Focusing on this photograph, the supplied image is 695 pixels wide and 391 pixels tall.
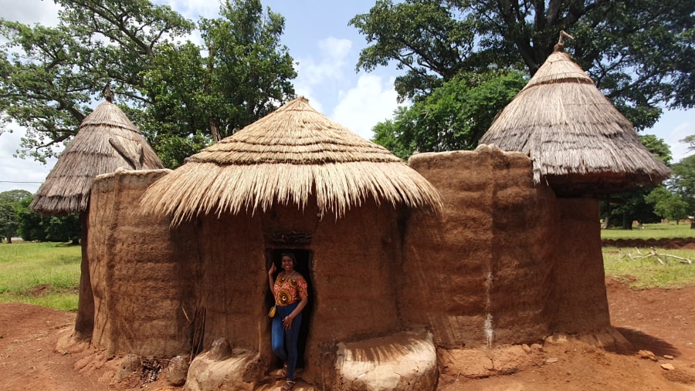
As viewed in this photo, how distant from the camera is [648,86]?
14023 millimetres

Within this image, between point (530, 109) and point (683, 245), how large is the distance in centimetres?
1424

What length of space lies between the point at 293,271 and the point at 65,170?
4797 millimetres

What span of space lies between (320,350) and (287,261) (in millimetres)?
1056

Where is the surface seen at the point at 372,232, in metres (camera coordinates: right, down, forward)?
(0.30, 0.44, 4.74)

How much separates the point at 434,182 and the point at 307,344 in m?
2.44

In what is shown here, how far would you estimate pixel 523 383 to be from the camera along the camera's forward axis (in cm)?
436

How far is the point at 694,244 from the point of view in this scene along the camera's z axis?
14859 mm

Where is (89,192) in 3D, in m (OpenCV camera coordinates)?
(-4.19, -0.05, 6.49)

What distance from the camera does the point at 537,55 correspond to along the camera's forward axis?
15336 mm

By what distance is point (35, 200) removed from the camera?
21.7 ft

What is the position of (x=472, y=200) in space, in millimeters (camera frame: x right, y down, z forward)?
(1524, 56, 4844)

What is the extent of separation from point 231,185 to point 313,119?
1.59m

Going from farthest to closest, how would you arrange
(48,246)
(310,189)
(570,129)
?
(48,246), (570,129), (310,189)

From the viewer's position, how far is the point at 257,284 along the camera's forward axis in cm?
462

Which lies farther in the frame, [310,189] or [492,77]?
[492,77]

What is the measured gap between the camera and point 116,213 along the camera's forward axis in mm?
5402

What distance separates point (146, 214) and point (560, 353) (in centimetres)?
552

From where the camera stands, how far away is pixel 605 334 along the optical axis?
17.0ft

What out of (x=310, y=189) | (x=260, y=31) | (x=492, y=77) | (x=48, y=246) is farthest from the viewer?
(x=48, y=246)

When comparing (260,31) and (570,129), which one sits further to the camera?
(260,31)

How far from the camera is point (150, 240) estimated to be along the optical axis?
523 cm

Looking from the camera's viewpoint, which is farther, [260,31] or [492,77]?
[260,31]
